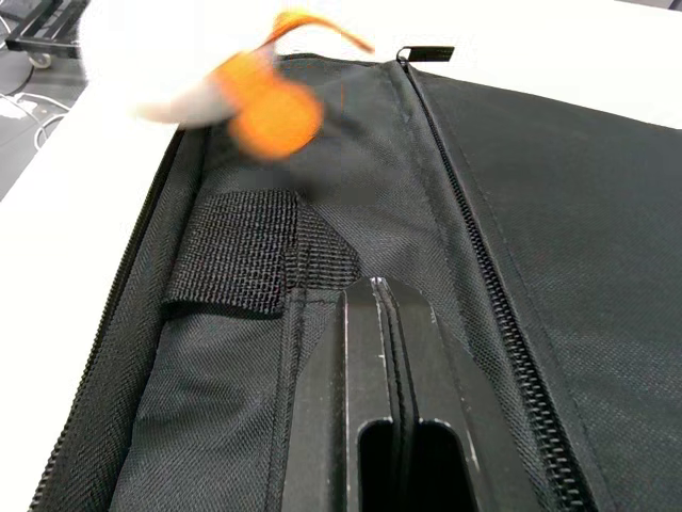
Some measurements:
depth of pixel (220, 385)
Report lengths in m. about 0.087 m
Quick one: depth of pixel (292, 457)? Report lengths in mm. about 53 mm
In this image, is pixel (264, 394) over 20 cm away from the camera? no
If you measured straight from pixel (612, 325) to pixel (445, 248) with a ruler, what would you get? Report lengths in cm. about 4.2 cm
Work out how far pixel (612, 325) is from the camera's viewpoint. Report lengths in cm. about 9.7 cm
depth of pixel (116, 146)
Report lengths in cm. about 17.1 cm
